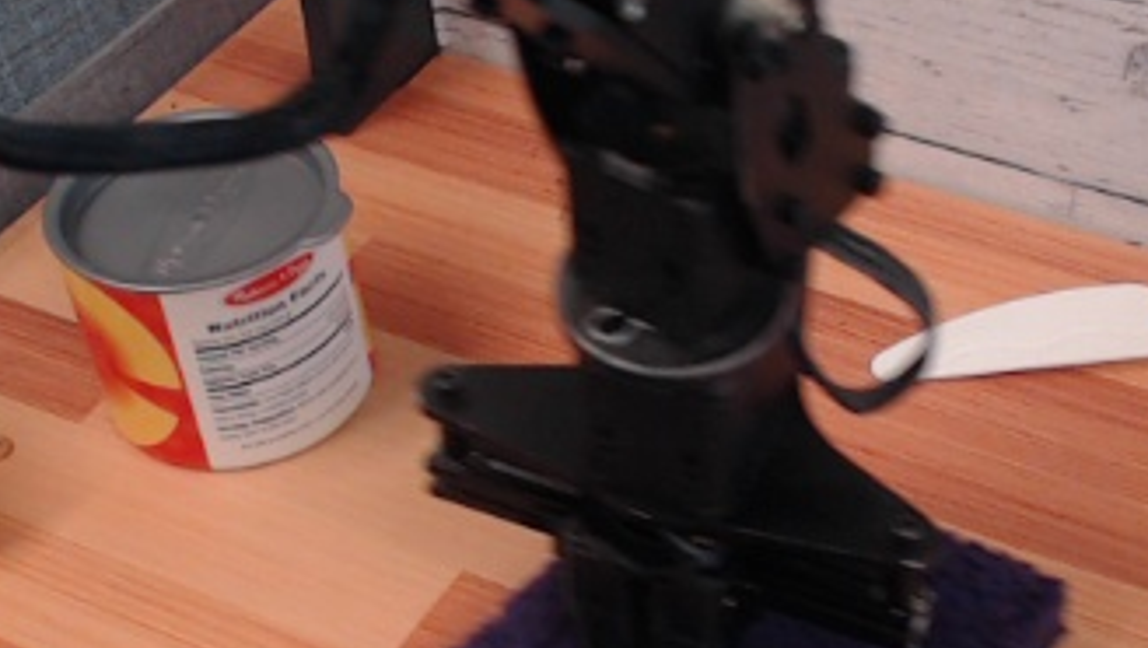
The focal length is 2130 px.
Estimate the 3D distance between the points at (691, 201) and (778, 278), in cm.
3.7
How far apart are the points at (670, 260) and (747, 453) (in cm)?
5.4
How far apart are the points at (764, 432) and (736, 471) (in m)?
0.015
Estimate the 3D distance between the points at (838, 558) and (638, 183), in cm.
9.8
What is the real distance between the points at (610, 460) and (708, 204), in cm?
6.9
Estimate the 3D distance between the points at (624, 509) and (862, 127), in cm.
8.6
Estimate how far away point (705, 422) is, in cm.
36.8
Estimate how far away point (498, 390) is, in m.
0.409
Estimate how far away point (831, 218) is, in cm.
35.5
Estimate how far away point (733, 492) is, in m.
0.384
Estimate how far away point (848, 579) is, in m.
0.400
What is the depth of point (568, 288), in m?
0.361
